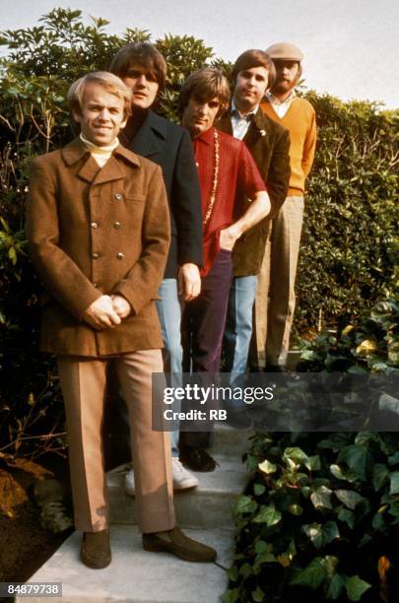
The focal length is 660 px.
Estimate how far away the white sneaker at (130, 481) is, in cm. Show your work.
Opposite edges: (131, 469), (132, 496)
Actual span parallel to the image plane ≈ 13.2 cm
Span in pixels = sqrt((132 - 131)^2 + (496 - 469)^2) = 27 px
Distance = focal length * actual span / span in pixels = 660 * 13.2 / 27 = 322.7 cm
